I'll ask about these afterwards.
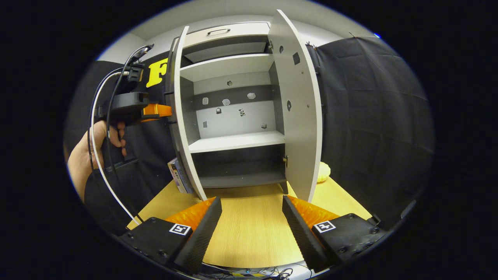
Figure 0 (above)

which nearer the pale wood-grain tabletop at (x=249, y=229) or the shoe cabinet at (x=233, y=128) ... the pale wood-grain tabletop
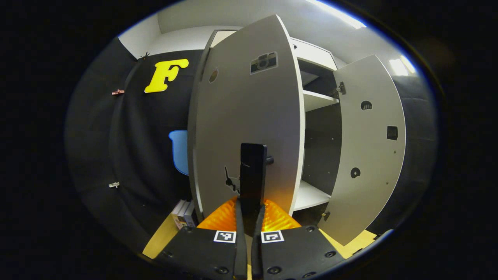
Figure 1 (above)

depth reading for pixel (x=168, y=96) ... 60.7 cm
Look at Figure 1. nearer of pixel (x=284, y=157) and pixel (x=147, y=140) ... pixel (x=284, y=157)
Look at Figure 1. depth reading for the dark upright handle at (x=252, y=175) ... 10.6 cm
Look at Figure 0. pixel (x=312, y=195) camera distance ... 28.2 cm
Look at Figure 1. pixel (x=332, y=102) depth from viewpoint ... 39.8 cm
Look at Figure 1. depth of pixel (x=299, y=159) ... 11.6 cm
